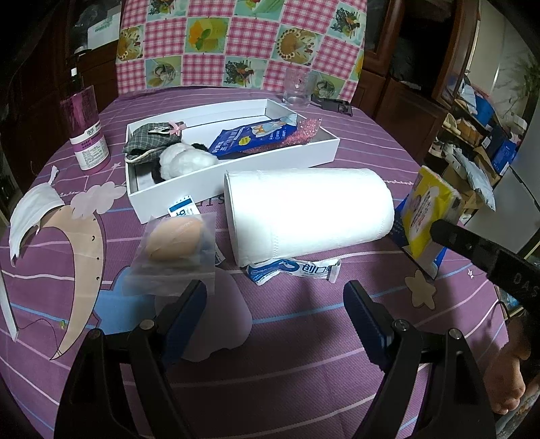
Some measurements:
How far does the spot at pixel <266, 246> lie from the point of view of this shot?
13.5 cm
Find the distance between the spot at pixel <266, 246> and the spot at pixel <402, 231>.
17.9 cm
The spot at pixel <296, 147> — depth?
22.3 cm
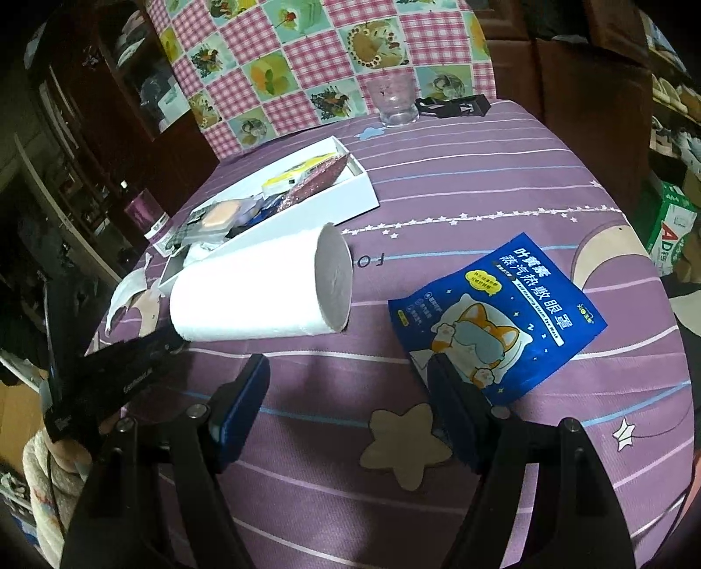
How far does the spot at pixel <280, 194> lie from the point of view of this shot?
31.0 cm
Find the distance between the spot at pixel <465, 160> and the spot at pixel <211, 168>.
78.6 cm
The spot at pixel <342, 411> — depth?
14.7 cm
